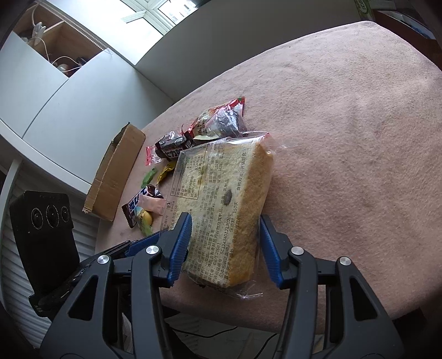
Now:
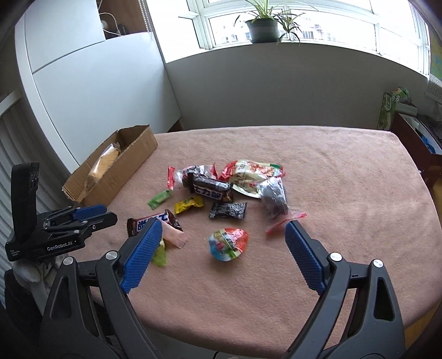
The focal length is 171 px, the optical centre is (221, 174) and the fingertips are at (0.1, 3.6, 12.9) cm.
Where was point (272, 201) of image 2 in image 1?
[223, 133]
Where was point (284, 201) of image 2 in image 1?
[235, 128]
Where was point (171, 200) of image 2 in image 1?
[156, 175]
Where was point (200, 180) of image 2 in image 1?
[164, 145]
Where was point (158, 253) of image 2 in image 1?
[144, 225]
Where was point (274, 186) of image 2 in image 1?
[222, 116]
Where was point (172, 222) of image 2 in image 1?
[153, 193]
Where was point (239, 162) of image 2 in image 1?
[202, 113]
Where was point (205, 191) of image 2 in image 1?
[172, 153]
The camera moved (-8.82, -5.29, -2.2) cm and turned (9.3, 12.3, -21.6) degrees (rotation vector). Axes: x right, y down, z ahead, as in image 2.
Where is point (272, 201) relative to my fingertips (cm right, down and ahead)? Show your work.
In image 1: (223, 133)
Lens distortion: small
Without the rotation = (223, 133) rotated by (-9.3, -12.3, 21.6) degrees = (197, 157)
Shift in x = 197 - 272 = -75 px
Pixels from centre = 197 - 221 = -24 px
Depth = (focal length * move right - pixels from centre * move ahead) / shift = (171 * (-8.82) - (-24) * (-2.2)) / (-75) = (-1508.22 - 52.8) / (-75) = -1561.02 / (-75) = 20.8 cm
Right of the camera ≈ 6.4 cm
Down from the camera ≈ 3.4 cm
Offset = (right, down, depth) - fingertips = (6.4, 3.4, 20.8) - (0.1, 3.6, 12.9) = (6.3, -0.2, 7.9) cm
Is that point where the fingertips would close? no
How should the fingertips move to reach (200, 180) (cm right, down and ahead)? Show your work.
In image 1: (164, 145)
Lens distortion: small
Without the rotation = (164, 145) rotated by (-9.3, -12.3, 21.6) degrees = (133, 144)
Shift in x = 133 - 200 = -67 px
Pixels from centre = 133 - 221 = -88 px
Depth = (focal length * move right - pixels from centre * move ahead) / shift = (171 * (-8.82) - (-88) * (-2.2)) / (-67) = (-1508.22 - 193.6) / (-67) = -1701.82 / (-67) = 25.4 cm
Right of the camera ≈ -3.3 cm
Down from the camera ≈ 0.8 cm
Offset = (right, down, depth) - fingertips = (-3.3, 0.8, 25.4) - (0.1, 3.6, 12.9) = (-3.4, -2.8, 12.5) cm
Is that point where the fingertips would close? no
